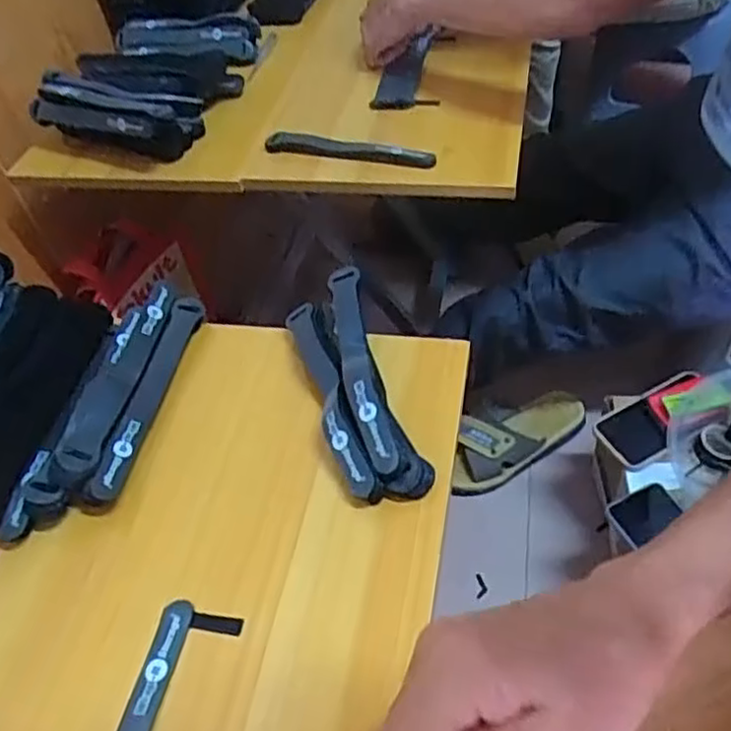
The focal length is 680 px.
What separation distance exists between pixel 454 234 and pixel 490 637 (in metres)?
1.102

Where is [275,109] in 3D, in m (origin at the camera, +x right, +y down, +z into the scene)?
(-0.137, -0.389, 1.034)

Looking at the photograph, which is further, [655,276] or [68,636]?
[655,276]

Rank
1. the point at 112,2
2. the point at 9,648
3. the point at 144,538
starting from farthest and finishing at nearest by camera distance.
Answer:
the point at 112,2
the point at 144,538
the point at 9,648

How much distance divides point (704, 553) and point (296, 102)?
95.6 centimetres

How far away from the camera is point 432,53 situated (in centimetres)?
86.0

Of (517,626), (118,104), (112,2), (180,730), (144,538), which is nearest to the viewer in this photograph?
(517,626)

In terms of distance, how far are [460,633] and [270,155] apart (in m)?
0.649

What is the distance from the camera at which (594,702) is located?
21.2 centimetres

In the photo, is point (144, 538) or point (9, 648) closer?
point (9, 648)

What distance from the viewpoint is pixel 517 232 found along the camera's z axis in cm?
124.8

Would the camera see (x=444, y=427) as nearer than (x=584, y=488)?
Yes

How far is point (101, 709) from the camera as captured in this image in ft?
1.373

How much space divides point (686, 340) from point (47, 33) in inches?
38.58

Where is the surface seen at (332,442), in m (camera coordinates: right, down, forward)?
(-0.023, 0.054, 0.478)

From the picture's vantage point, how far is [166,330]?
1.897 feet

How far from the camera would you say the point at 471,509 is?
39.37 inches

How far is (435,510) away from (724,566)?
0.742ft

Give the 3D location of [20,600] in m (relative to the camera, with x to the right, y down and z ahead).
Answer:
(-0.228, 0.155, 0.460)

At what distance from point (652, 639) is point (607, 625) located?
0.016 metres

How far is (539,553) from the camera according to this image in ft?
3.092

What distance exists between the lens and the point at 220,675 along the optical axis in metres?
0.408

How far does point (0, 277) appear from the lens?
1.920 ft
